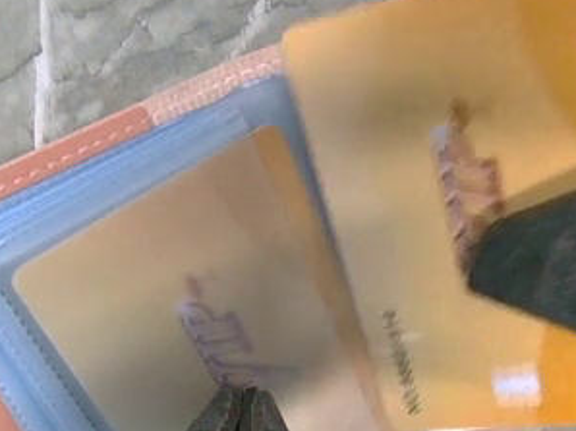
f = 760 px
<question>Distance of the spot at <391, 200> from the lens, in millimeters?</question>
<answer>Roughly 138 mm.</answer>
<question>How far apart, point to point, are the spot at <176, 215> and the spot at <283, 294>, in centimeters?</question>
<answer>Close to 2.6 cm.</answer>
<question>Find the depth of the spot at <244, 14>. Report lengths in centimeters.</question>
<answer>Roughly 14.2 cm.</answer>
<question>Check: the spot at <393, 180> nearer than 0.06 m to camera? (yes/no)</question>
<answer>no</answer>
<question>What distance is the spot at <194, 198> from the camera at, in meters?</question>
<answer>0.133 m or so.</answer>
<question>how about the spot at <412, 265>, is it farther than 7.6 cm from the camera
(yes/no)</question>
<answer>yes</answer>
